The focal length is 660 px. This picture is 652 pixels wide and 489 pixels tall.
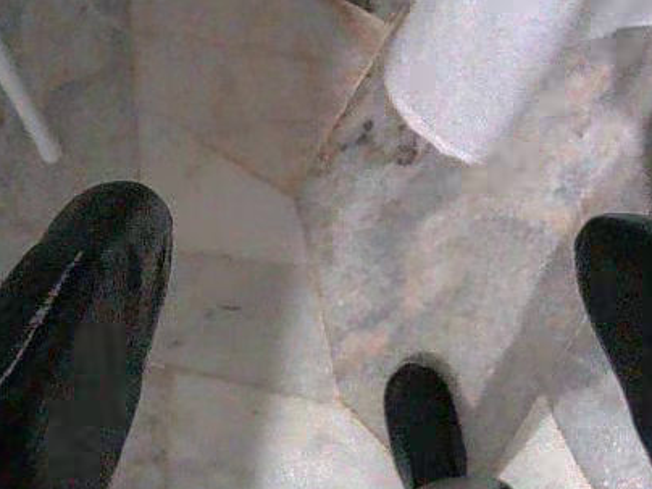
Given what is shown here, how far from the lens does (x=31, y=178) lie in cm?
69.8

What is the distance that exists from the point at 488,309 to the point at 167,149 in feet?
1.195

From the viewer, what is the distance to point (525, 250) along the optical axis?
62.8 centimetres

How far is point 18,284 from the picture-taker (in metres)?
0.070

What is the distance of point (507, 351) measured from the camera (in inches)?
24.85

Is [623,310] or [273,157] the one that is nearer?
[623,310]

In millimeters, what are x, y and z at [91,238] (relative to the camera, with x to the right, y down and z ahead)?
(-28, -1, 78)

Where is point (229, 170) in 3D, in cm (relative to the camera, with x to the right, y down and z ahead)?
(-9.9, -7.7, 67.2)

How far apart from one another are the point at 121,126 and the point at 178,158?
72 mm

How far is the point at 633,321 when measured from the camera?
88mm

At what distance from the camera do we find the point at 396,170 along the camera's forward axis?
0.647 m

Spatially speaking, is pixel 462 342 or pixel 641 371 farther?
pixel 462 342

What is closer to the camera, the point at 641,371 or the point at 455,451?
the point at 641,371

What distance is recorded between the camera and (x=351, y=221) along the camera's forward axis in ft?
2.143

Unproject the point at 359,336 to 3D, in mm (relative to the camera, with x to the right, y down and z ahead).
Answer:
(32, 90, 652)

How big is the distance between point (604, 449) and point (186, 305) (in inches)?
16.81

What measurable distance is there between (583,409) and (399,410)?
17.4 cm

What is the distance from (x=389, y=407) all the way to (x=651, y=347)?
56.5cm

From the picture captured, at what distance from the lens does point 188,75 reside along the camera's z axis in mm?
677

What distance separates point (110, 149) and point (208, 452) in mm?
329

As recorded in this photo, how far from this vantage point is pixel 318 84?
2.161 ft
